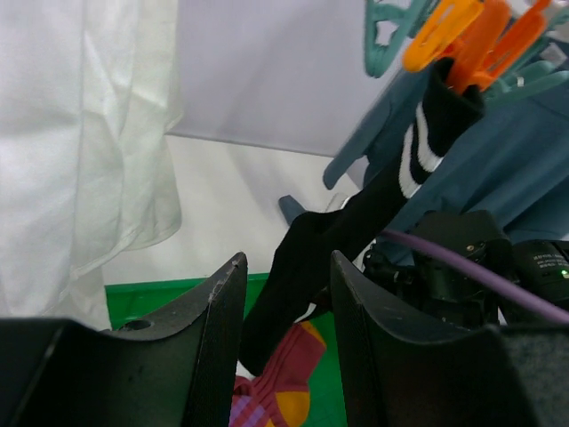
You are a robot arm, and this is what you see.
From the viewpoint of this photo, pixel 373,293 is 3.9 in away.
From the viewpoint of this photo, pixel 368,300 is 3.7 in away.
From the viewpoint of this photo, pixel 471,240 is 10.2 in away.
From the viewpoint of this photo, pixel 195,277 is 20.7 in away.
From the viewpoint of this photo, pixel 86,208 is 5.3 in away.
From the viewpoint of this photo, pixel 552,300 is 10.4 in away.
